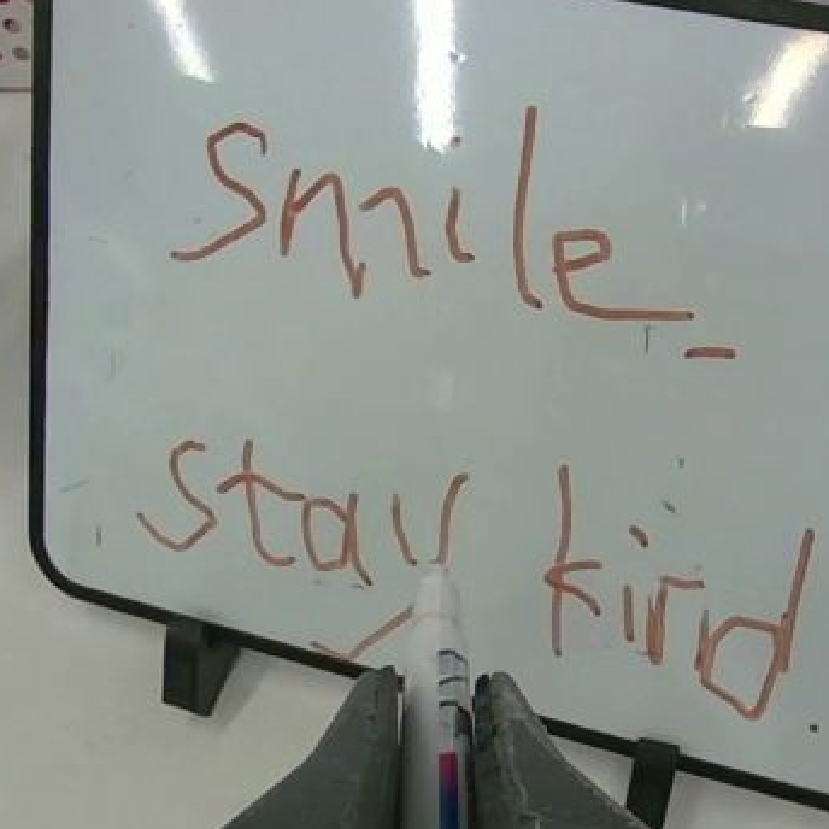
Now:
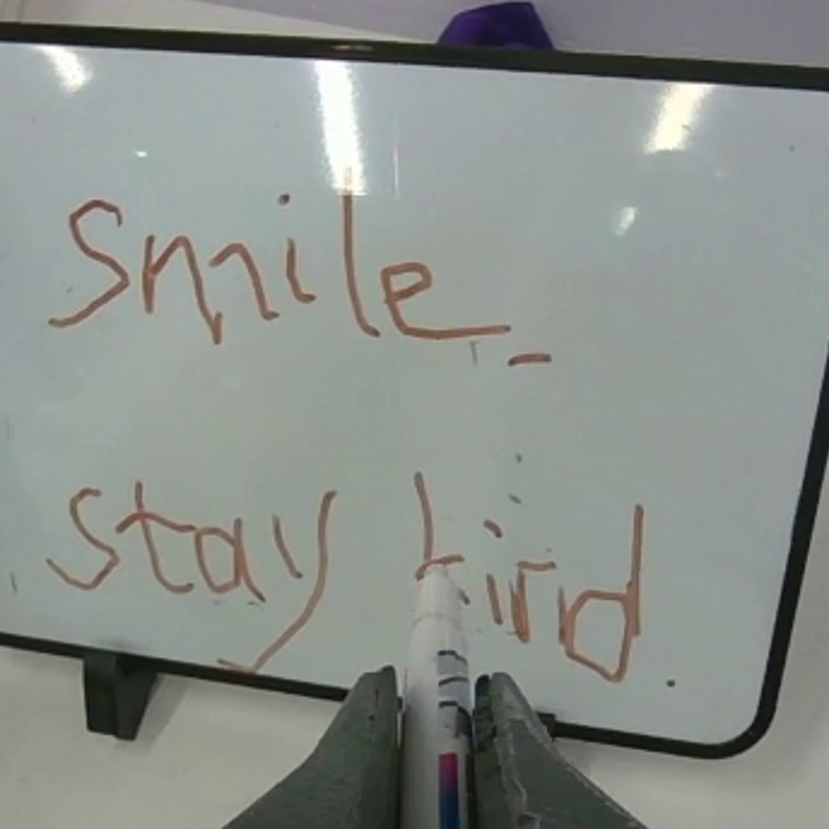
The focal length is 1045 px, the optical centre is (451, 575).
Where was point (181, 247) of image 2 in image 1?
[330, 185]
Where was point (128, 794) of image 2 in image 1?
[197, 773]
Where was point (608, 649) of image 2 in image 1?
[749, 683]
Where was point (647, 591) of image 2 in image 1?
[803, 624]
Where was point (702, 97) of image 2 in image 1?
out of view
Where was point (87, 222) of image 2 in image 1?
[228, 147]
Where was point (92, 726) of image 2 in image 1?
[168, 698]
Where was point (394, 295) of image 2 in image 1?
[565, 264]
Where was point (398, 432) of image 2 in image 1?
[548, 418]
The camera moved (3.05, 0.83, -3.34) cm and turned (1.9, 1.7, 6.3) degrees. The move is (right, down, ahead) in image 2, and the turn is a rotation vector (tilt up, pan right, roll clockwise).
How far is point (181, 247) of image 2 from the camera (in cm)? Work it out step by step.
Same point in image 1: (330, 185)
Lens distortion: small
With the camera's turn undone = (330, 185) rotated by (-1.9, -1.7, -6.3) degrees = (260, 239)
Parallax in x = 260 - 181 = 79 px
Pixels from centre = 260 - 451 = -191 px
Depth = (focal length * move right - pixels from centre * move ahead) / parallax = (1045 * 3.05 - (-191) * (-3.34)) / 79 = (3187.25 - 637.94) / 79 = 2549.31 / 79 = 32.3 cm
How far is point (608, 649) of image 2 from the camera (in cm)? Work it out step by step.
Same point in image 1: (749, 683)
Lens distortion: small
With the camera's turn undone = (749, 683) rotated by (-1.9, -1.7, -6.3) degrees = (729, 685)
Parallax in x = 729 - 608 = 121 px
Pixels from centre = 729 - 451 = 278 px
Depth = (focal length * move right - pixels from centre * move ahead) / parallax = (1045 * 3.05 - 278 * (-3.34)) / 121 = (3187.25 - (-928.52)) / 121 = 4115.77 / 121 = 34.0 cm
